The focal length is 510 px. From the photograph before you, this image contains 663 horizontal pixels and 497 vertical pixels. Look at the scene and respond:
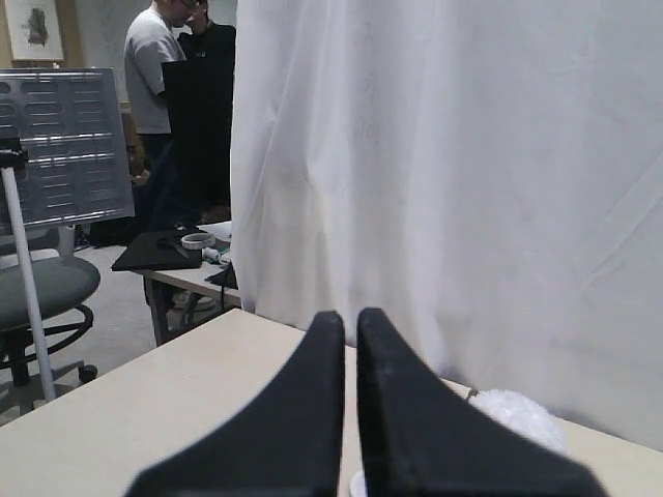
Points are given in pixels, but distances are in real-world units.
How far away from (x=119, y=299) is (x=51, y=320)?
0.69 metres

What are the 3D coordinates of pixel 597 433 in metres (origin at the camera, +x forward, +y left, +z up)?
(0.734, -0.381, -0.294)

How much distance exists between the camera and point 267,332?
1.01m

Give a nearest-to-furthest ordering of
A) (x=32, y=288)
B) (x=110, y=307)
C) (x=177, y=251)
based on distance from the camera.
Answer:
1. (x=32, y=288)
2. (x=177, y=251)
3. (x=110, y=307)

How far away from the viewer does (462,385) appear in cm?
84.6

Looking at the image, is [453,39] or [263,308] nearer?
[453,39]

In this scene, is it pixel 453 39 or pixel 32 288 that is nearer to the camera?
pixel 453 39

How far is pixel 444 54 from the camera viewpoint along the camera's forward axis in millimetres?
687

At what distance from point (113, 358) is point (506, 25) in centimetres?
214.8

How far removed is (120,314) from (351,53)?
231.4cm

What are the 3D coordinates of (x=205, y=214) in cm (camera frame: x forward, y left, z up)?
(141.1, 34.3, 3.5)

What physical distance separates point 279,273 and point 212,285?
26.5 cm

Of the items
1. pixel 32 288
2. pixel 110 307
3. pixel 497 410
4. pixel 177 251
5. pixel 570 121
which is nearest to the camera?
pixel 497 410

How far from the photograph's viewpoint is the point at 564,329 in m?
0.72

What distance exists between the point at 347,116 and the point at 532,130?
26.7 cm

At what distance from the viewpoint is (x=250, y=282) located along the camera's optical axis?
1.02 m

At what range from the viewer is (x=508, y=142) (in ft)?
2.23

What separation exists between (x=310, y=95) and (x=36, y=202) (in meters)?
0.55

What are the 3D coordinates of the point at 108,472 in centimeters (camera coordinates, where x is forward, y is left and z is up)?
(66.2, 28.5, -31.5)

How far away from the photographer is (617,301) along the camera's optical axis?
671 millimetres

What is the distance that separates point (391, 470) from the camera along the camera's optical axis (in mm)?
59

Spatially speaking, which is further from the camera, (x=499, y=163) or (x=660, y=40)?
(x=499, y=163)

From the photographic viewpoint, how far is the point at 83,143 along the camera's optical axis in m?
0.95
